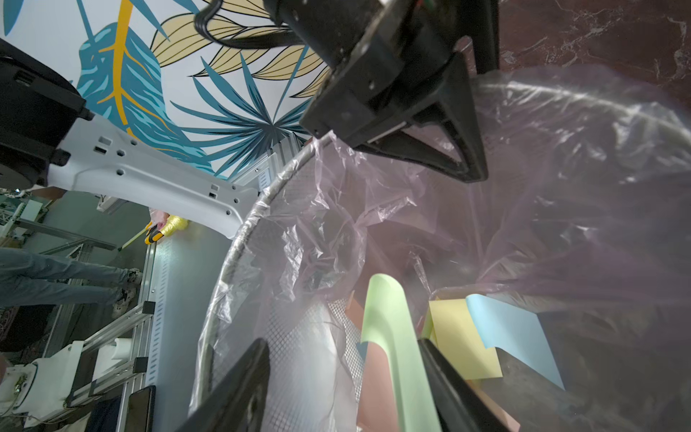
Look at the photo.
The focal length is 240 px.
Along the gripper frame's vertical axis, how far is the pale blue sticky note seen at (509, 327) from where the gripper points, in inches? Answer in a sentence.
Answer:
In the tool frame, the vertical correction needed to align with the pale blue sticky note seen at (509, 327) is 3.4 in down.
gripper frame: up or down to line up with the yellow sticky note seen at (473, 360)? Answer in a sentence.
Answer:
To aim directly at the yellow sticky note seen at (473, 360), the end effector must shift, in its own frame, down.
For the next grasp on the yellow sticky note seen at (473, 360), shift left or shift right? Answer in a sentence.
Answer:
With respect to the fingers, the yellow sticky note seen at (473, 360) is located on the right.
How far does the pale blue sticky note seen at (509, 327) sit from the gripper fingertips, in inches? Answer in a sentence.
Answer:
The straight-line distance between the gripper tips and the pale blue sticky note seen at (509, 327) is 7.3 in.
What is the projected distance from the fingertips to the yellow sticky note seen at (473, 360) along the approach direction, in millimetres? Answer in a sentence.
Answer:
For the fingertips to be even with the yellow sticky note seen at (473, 360), the arm must advance 84 mm.
